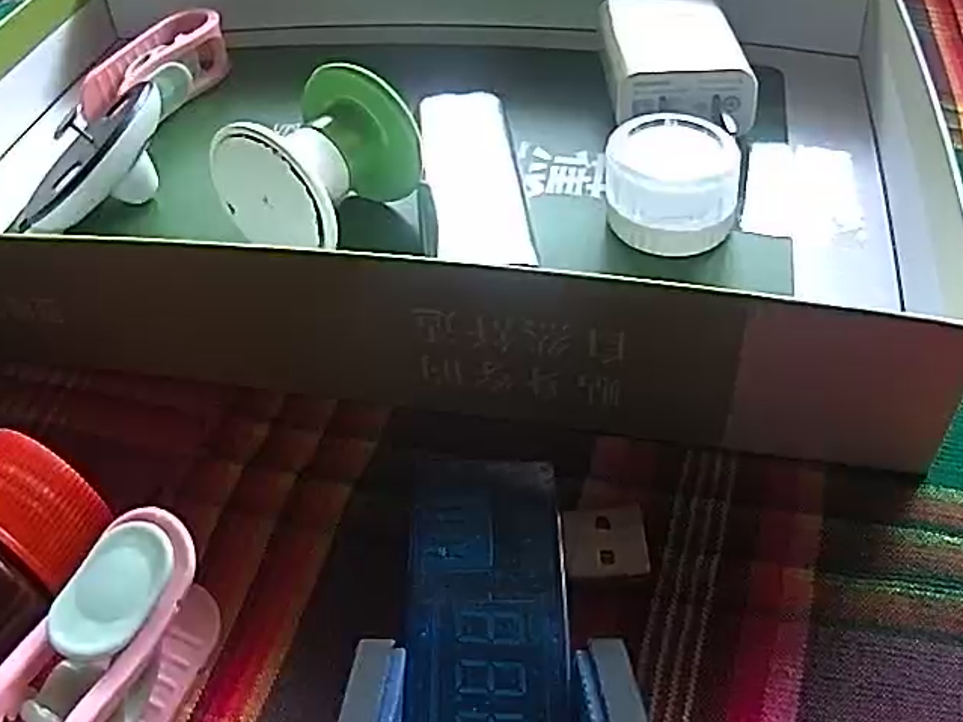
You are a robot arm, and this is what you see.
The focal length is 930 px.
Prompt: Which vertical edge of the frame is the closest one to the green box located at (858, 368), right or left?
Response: right

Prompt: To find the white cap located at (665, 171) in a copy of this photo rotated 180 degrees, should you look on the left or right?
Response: left

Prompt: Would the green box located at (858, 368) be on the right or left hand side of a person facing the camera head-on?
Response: left

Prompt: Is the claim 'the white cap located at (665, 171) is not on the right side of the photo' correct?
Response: no

